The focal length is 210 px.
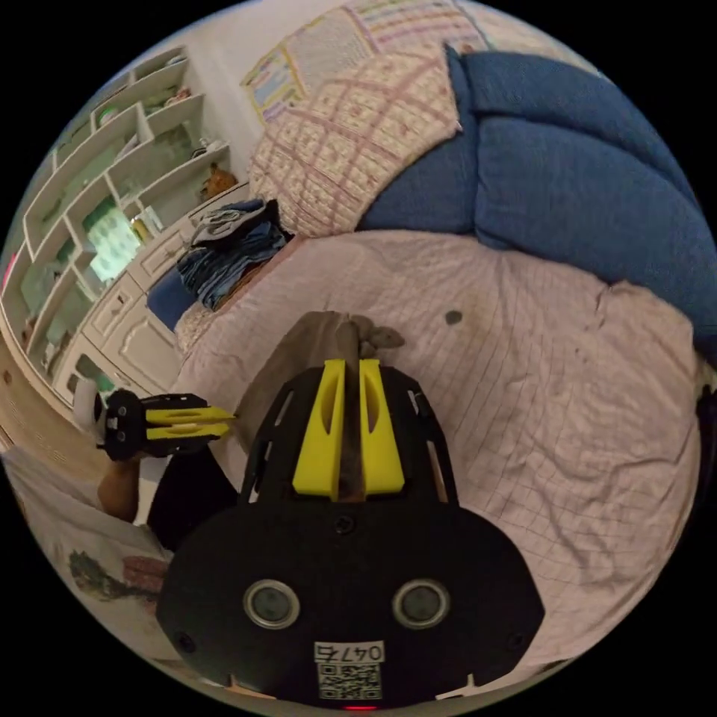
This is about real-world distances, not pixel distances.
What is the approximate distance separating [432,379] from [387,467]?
0.194 metres

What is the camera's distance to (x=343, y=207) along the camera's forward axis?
0.487 metres

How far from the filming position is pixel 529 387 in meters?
0.195

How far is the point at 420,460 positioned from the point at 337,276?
452mm

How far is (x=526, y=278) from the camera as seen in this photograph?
11.03 inches

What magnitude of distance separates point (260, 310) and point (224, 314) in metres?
0.179

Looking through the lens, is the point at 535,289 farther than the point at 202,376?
No

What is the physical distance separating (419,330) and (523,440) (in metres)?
0.195

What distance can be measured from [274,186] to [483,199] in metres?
0.739

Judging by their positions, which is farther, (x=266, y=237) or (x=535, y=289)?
(x=266, y=237)

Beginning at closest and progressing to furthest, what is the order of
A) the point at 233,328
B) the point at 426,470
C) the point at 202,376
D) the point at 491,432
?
the point at 426,470 < the point at 491,432 < the point at 202,376 < the point at 233,328

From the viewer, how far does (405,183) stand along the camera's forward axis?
36.4 cm

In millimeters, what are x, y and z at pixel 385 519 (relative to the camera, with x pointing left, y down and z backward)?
(-6, 40, -45)

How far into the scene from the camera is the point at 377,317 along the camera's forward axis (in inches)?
13.13

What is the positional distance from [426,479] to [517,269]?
415mm

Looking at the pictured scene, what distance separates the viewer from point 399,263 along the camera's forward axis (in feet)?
1.335

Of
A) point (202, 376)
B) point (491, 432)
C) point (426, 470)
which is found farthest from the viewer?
point (202, 376)

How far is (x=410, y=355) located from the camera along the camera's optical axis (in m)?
0.271

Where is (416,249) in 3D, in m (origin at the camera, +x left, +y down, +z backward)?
(-0.121, -0.253, -0.419)

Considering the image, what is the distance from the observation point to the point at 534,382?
0.196 m

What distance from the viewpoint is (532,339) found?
0.225 meters

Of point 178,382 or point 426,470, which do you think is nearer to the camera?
point 426,470

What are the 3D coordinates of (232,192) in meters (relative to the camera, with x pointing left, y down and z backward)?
(0.814, -1.075, -0.903)
